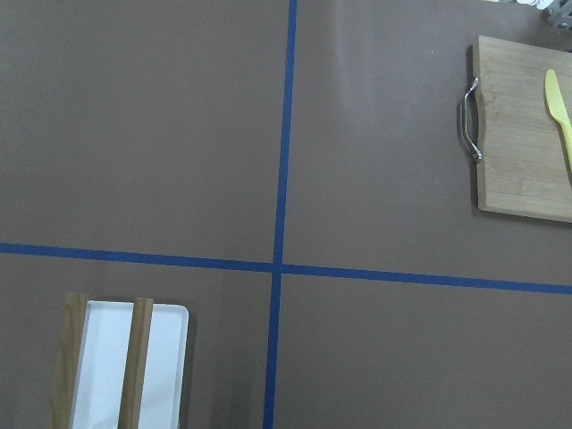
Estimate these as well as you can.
Would you say the point at (412,264) sits under 100 cm away from the camera? Answer in JSON.
Answer: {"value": true}
Would you say the point at (21,39) sits under 100 cm away from the camera? Answer in JSON.
Answer: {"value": true}
Would you say the point at (16,73) sits under 30 cm away from the camera? Answer in JSON.
Answer: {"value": false}
